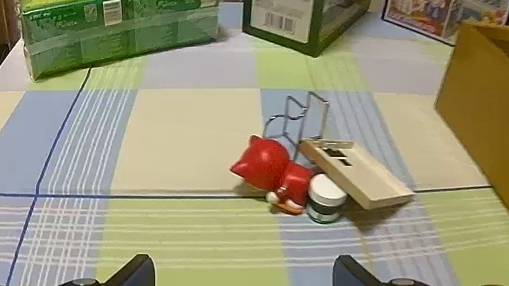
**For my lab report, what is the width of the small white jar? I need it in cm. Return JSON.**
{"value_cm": 3.0}

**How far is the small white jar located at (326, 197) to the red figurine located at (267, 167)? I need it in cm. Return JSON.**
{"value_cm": 5.5}

